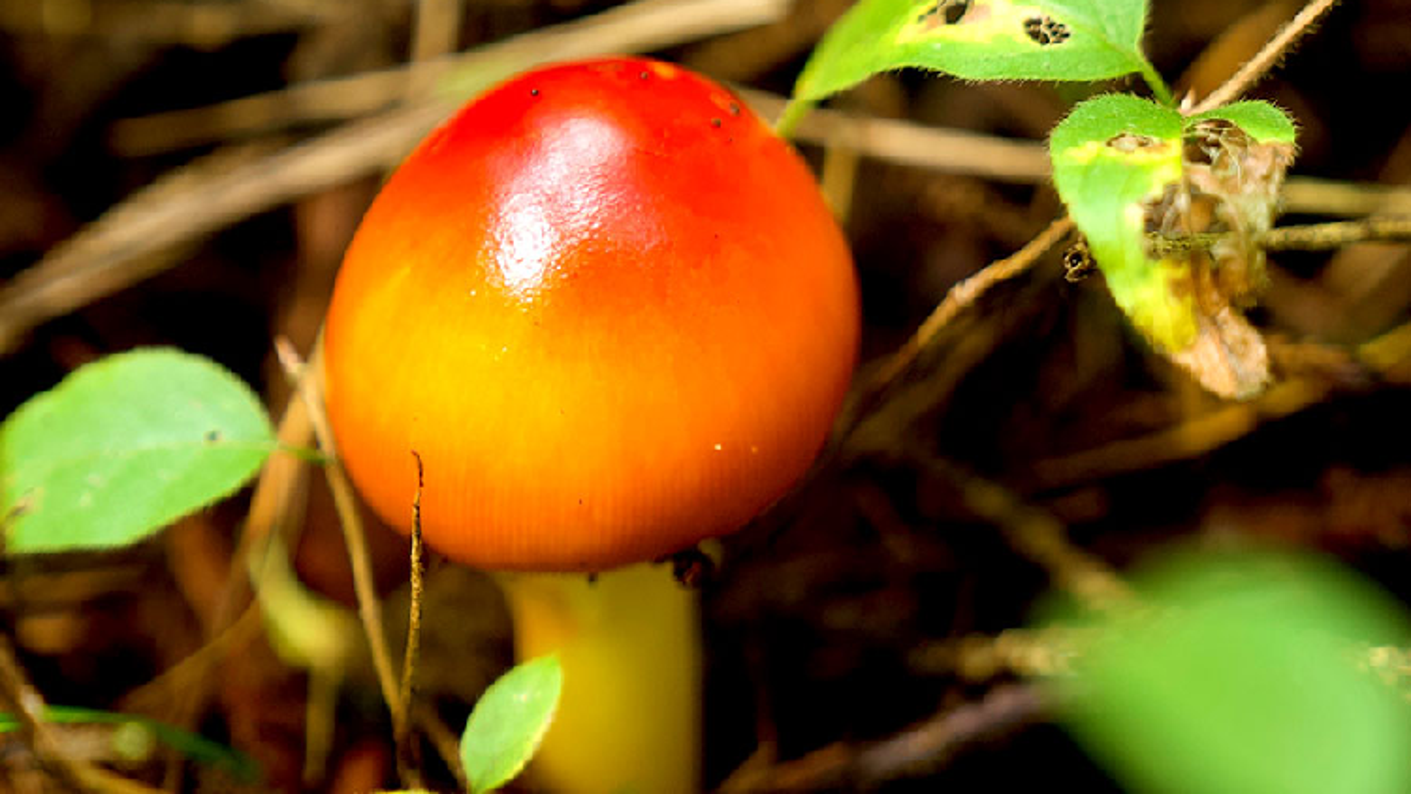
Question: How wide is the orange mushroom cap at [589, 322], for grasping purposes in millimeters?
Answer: 49 millimeters or so.

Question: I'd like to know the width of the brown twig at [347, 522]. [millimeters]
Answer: It's about 2 millimeters across.

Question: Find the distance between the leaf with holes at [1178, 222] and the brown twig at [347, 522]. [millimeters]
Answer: They're about 97 millimeters apart.

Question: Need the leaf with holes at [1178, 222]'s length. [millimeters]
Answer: 26 millimeters or so.

